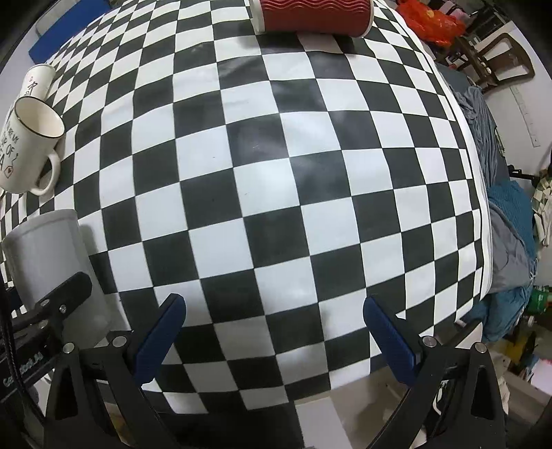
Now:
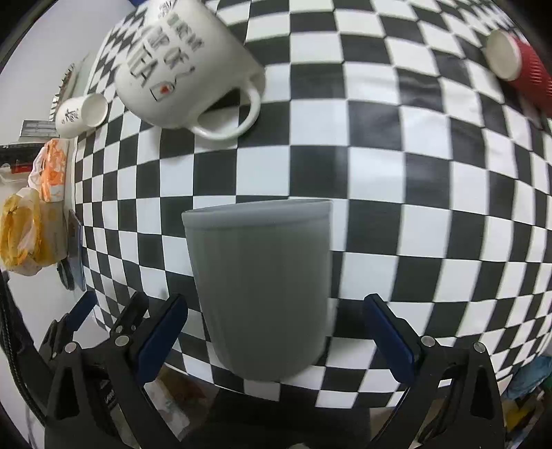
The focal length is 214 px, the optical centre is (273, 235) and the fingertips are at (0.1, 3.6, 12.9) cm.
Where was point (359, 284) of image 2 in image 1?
[125, 275]
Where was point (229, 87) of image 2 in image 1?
[44, 157]
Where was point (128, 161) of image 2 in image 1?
[15, 222]
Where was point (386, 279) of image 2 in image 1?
[143, 266]
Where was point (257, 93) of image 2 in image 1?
[57, 156]
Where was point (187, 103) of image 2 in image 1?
[22, 176]
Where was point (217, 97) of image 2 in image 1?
[41, 165]
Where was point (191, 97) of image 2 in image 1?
[23, 171]
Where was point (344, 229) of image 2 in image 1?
[103, 233]
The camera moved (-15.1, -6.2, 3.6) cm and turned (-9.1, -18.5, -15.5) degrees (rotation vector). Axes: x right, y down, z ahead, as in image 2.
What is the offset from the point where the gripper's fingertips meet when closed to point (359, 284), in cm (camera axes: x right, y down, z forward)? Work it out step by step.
Same point in image 1: (125, 275)
Lens distortion: too large to triangulate
Depth by eye ≈ 16.5 cm
Right of the camera ≈ 7.1 cm
Down from the camera ≈ 4.0 cm
From the fingertips = (right, down, depth) − fingertips = (7.1, 4.0, 16.5) − (0.1, 3.6, 12.9) = (7.0, 0.4, 3.6) cm
If I closed now, would that point be between the fingertips? no
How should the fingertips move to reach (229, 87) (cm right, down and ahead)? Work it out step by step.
Same point in image 1: (44, 157)
Lens distortion: too large to triangulate
Depth by eye ≈ 13.7 cm
Right of the camera ≈ -3.5 cm
Down from the camera ≈ -11.7 cm
From the fingertips = (right, down, depth) − fingertips = (-3.5, -11.7, 13.7) − (0.1, 3.6, 12.9) = (-3.6, -15.3, 0.8) cm
If I closed now, would that point be between the fingertips? no
